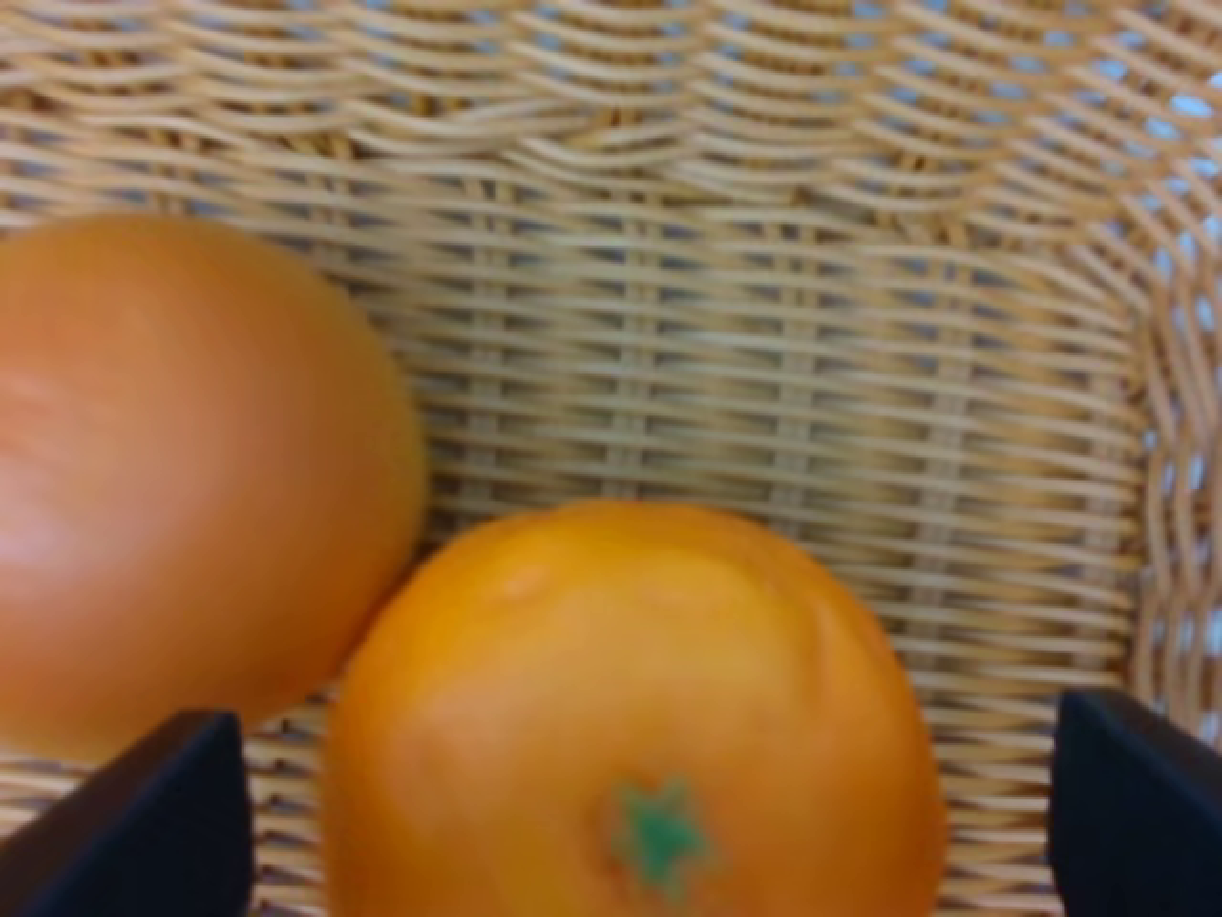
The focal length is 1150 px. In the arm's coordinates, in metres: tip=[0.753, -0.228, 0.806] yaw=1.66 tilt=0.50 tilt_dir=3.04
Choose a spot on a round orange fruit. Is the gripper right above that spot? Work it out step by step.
Round orange fruit: at (617, 707)
Spot straight below the gripper: (643, 749)
Gap right in the picture: about -0.003 m
Gap up in the picture: about 0.004 m
Picture right, in the arm's axes = (cos(yaw), sin(yaw)) = (cos(1.66), sin(1.66)) = (-0.089, 0.996)
Picture up, in the arm's axes = (-sin(yaw), cos(yaw)) = (-0.996, -0.089)
Move = gap right * picture right + gap up * picture up = -0.003 * (-0.089, 0.996) + 0.004 * (-0.996, -0.089) = (-0.004, -0.003) m
Goal = tip + move = (0.753, -0.228) + (-0.004, -0.003) = (0.749, -0.231) m
Length of the move = sqrt((-0.004)^2 + (-0.003)^2) = 0.005 m
Lined up (within 0.02 m)? 0.005 < 0.02, so yes
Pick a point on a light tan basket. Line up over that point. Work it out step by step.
Light tan basket: at (850, 272)
Spot straight below the gripper: (643, 749)
Gap right in the picture: about 0.043 m
Gap up in the picture: about 0.068 m
Picture right, in the arm's axes = (cos(yaw), sin(yaw)) = (cos(1.66), sin(1.66)) = (-0.089, 0.996)
Picture up, in the arm's axes = (-sin(yaw), cos(yaw)) = (-0.996, -0.089)
Move = gap right * picture right + gap up * picture up = 0.043 * (-0.089, 0.996) + 0.068 * (-0.996, -0.089) = (-0.072, 0.037) m
Goal = tip + move = (0.753, -0.228) + (-0.072, 0.037) = (0.681, -0.191) m
Length of the move = sqrt((-0.072)^2 + 0.037^2) = 0.081 m
Lined up to begin with (within 0.02 m)? 0.081 >= 0.02, so no
